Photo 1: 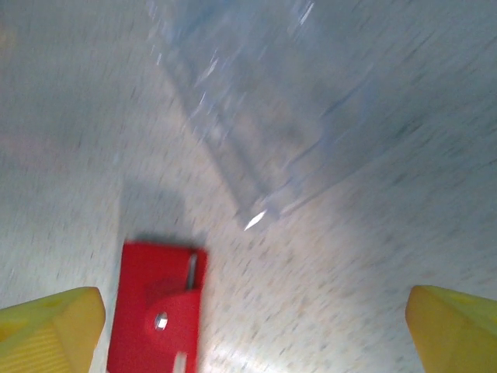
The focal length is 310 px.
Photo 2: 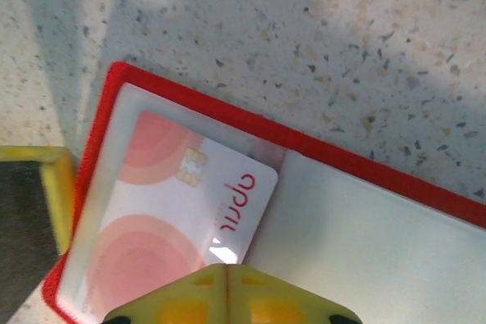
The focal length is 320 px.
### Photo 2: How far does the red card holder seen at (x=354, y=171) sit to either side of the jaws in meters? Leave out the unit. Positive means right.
0.036

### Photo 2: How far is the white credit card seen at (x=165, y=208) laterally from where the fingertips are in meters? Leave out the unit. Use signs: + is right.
-0.021

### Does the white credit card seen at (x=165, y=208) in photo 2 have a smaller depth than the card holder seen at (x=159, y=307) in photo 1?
yep

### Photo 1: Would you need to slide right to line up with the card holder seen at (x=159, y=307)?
nope

